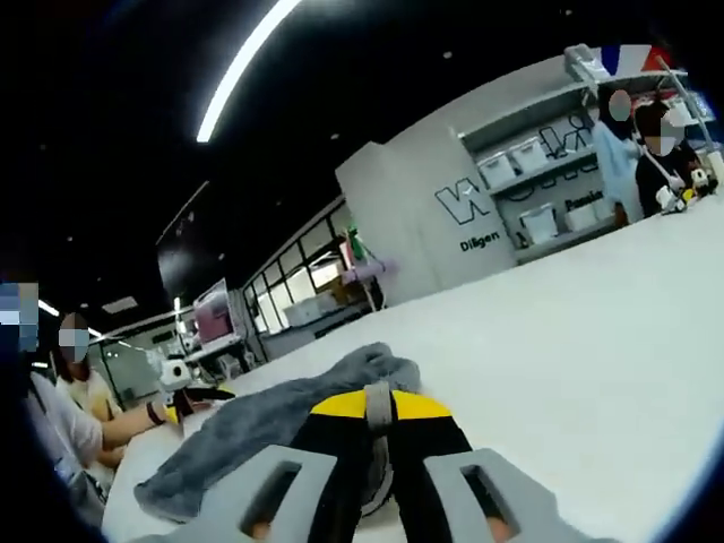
Which is farther away in this picture, point column 439, row 205 or point column 546, row 212?
point column 439, row 205
How far back from the lens is point column 541, row 182?
approximately 187 centimetres
What depth would a depth sensor at the camera report for the towel at column 272, row 421?
approximately 24 centimetres
depth check: point column 382, row 407 vs point column 563, row 324, which is farther
point column 563, row 324
What's the straight distance from point column 563, row 324 over to the towel at column 272, row 421?
approximately 38 centimetres
